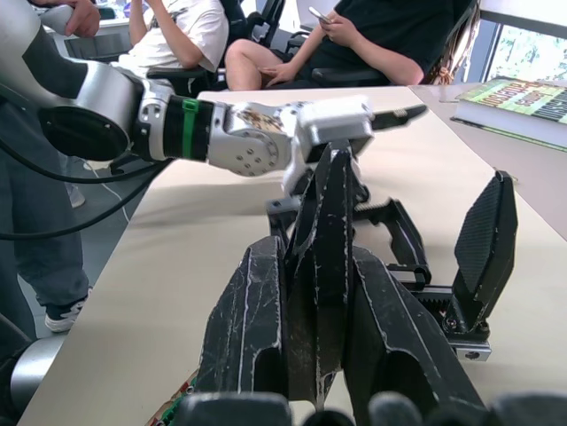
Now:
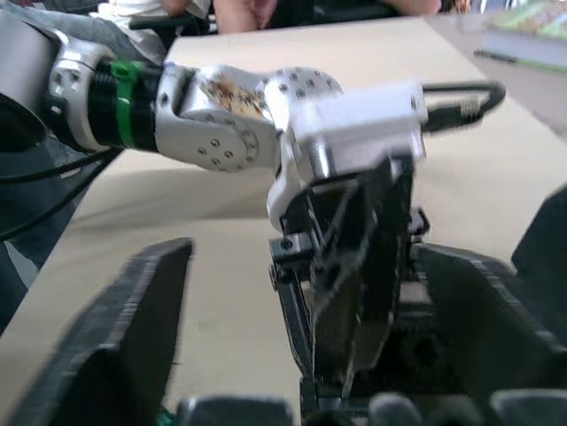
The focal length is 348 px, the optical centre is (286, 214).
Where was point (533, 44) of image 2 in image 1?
[495, 115]
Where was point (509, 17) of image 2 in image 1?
[477, 93]
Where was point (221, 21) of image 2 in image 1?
[231, 74]
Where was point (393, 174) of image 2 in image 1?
moved
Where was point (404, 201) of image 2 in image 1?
moved
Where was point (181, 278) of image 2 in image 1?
on the gripper
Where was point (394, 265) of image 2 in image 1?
moved
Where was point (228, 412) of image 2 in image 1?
on the gripper
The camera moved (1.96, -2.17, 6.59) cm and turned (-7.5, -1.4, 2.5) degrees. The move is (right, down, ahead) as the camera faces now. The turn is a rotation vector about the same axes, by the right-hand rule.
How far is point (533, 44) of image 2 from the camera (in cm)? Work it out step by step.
Same point in image 1: (495, 115)
Lens distortion: small
Corrected for the turn = (495, 115) rotated by (7.5, 1.4, -2.5) degrees = (512, 51)
Shift in x = 512 - 533 = -21 px
Pixels from centre = 512 - 286 = 226 px
Depth = (focal length * move right - pixels from centre * move ahead) / shift = (348 * 1.96 - 226 * 6.59) / (-21) = (682.08 - 1489.34) / (-21) = -807.26 / (-21) = 38.4 cm
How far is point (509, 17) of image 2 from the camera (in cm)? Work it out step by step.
Same point in image 1: (477, 93)
Lens distortion: small
Corrected for the turn = (477, 93) rotated by (7.5, 1.4, -2.5) degrees = (493, 28)
Shift in x = 493 - 509 = -16 px
Pixels from centre = 493 - 286 = 207 px
Depth = (focal length * move right - pixels from centre * move ahead) / shift = (348 * 1.96 - 207 * 6.59) / (-16) = (682.08 - 1364.13) / (-16) = -682.05 / (-16) = 42.6 cm
